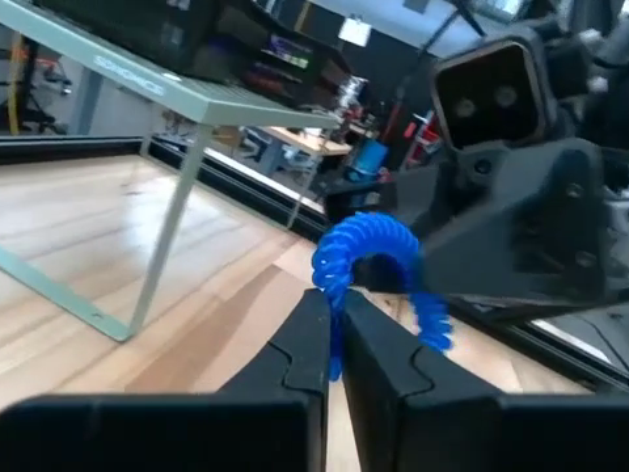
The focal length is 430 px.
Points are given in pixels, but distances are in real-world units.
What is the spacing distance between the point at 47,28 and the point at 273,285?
0.261m

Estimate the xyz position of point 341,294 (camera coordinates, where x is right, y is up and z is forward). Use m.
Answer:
(0.006, -0.014, 0.103)

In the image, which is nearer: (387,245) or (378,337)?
(378,337)

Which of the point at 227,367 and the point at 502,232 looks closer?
the point at 502,232

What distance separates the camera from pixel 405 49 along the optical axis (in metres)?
3.544

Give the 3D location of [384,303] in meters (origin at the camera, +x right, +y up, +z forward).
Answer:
(0.076, -0.074, 0.471)

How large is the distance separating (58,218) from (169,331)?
0.153 meters

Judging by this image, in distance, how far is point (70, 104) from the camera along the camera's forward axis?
2.955 m

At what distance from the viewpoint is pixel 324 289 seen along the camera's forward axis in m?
0.107

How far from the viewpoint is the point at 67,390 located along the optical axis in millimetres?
204

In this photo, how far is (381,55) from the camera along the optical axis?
3570mm

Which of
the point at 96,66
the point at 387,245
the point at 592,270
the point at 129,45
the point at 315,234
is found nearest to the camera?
the point at 387,245

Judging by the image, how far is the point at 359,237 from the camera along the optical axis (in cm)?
11.9

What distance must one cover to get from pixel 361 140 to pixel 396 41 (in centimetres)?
87.7

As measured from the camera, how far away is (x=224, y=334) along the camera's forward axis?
29.9 centimetres

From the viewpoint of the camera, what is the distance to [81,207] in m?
0.372

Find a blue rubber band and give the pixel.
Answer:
[376,235]

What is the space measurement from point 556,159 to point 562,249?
3.2 cm
